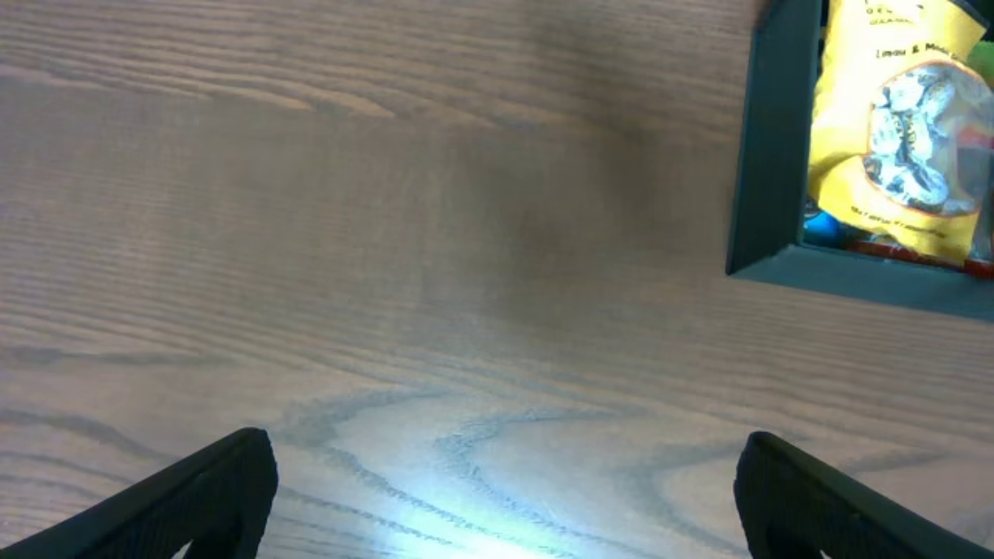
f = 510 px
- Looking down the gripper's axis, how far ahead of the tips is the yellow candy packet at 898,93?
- 20.8cm.
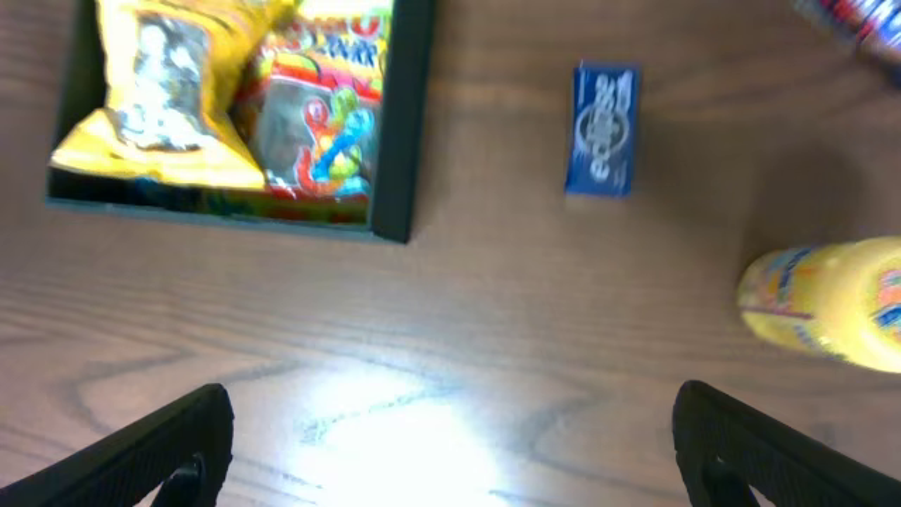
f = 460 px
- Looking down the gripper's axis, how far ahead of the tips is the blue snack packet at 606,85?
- 21.7cm.
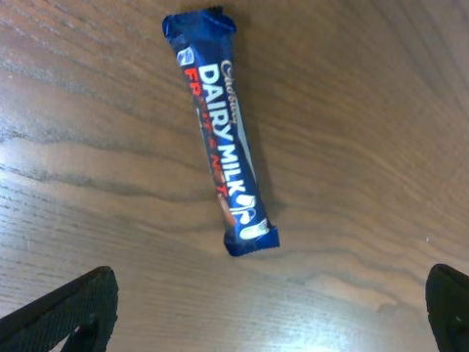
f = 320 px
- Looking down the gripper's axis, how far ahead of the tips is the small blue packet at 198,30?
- 10.1cm.
